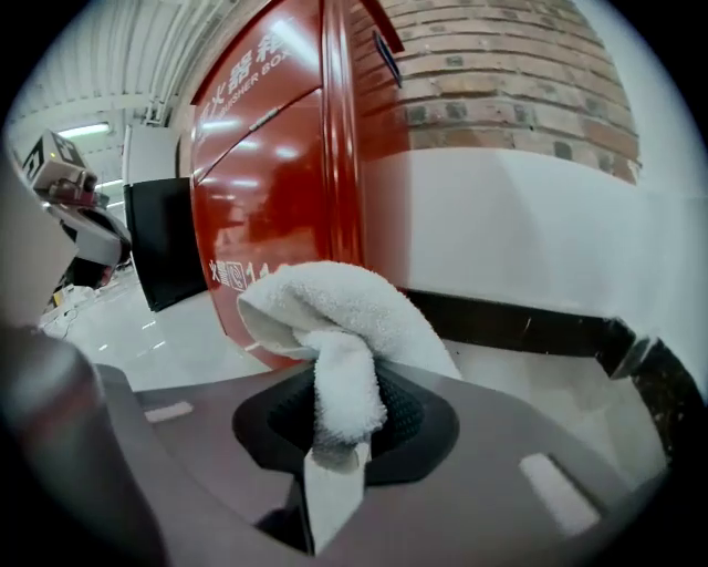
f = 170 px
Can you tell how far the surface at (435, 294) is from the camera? approx. 28.9 cm
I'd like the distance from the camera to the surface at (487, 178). approx. 19.8 cm
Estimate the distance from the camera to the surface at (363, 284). approx. 9.6 cm
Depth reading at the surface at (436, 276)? approx. 28.2 cm
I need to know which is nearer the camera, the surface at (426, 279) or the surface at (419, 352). the surface at (419, 352)
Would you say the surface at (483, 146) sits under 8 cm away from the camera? no
